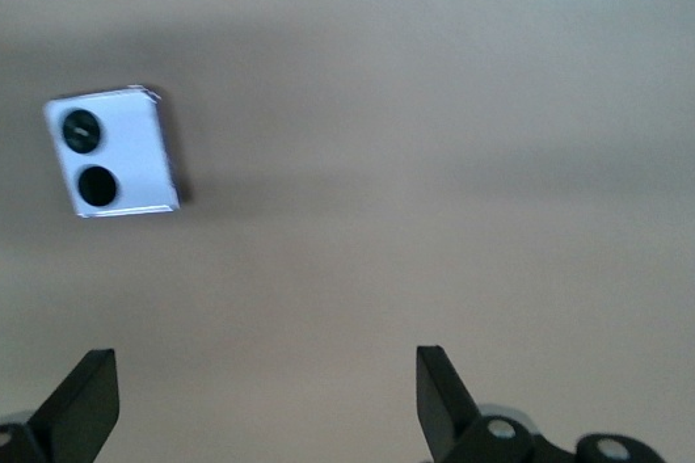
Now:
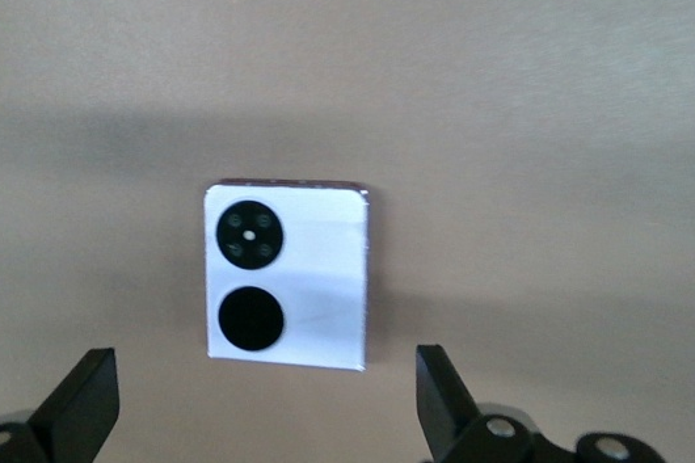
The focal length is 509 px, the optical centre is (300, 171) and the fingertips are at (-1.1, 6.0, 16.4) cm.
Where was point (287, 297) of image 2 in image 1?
[116, 169]
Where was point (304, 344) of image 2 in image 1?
[135, 196]
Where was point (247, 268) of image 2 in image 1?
[86, 153]
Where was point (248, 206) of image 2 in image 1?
[77, 112]
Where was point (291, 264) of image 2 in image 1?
[113, 147]
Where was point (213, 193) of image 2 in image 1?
[48, 107]
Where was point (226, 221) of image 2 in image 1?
[66, 124]
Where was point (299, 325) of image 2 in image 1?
[128, 185]
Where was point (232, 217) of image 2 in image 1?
[69, 121]
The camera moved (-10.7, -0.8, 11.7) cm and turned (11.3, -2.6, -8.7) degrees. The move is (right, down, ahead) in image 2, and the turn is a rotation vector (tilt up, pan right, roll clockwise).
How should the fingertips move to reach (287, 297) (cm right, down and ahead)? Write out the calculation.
Match in image 1: (116, 169)
Lens distortion: small
With the camera's turn undone = (116, 169) rotated by (-11.3, 2.6, 8.7) degrees = (134, 243)
Shift in x = 134 - 287 = -153 px
Pixels from centre = 134 - 300 = -166 px
Depth = (focal length * move right - pixels from centre * move ahead) / shift = (509 * (-10.7) - (-166) * 11.7) / (-153) = (-5446.3 - (-1942.2)) / (-153) = -3504.1 / (-153) = 22.9 cm
Right of the camera = (x - centre x) * depth / focal length = (287 - 300) * 22.9 / 509 = -0.6 cm
Down from the camera = (y - centre y) * depth / focal length = (297 - 171) * 22.9 / 509 = 5.7 cm
Offset = (right, down, depth) - fingertips = (-0.6, 5.7, 22.9) - (-1.1, 6.0, 16.4) = (0.5, -0.3, 6.5) cm
Would the fingertips close on that exact spot? no
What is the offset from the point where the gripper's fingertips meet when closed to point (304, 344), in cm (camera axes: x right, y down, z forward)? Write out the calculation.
Match in image 1: (135, 196)
Lens distortion: small
With the camera's turn undone = (135, 196) rotated by (-11.3, 2.6, 8.7) degrees = (147, 273)
Shift in x = 147 - 304 = -157 px
Pixels from centre = 147 - 300 = -153 px
Depth = (focal length * move right - pixels from centre * move ahead) / shift = (509 * (-10.7) - (-153) * 11.7) / (-157) = (-5446.3 - (-1790.1)) / (-157) = -3656.2 / (-157) = 23.3 cm
Right of the camera = (x - centre x) * depth / focal length = (304 - 300) * 23.3 / 509 = 0.2 cm
Down from the camera = (y - centre y) * depth / focal length = (344 - 171) * 23.3 / 509 = 7.9 cm
Offset = (right, down, depth) - fingertips = (0.2, 7.9, 23.3) - (-1.1, 6.0, 16.4) = (1.3, 1.9, 6.9) cm
Would the fingertips close on that exact spot? no
